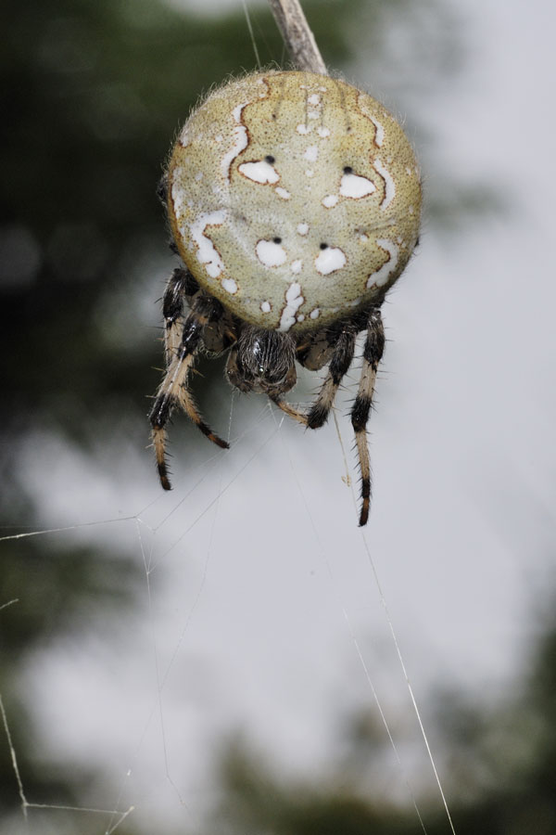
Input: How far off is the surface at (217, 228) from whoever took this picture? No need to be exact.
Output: 0.05 meters.
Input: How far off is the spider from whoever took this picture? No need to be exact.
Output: 0.05 meters.
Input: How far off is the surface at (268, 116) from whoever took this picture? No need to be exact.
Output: 0.05 meters.
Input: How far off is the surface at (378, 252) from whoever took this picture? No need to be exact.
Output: 0.05 meters.
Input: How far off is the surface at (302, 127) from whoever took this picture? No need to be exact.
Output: 0.05 meters.
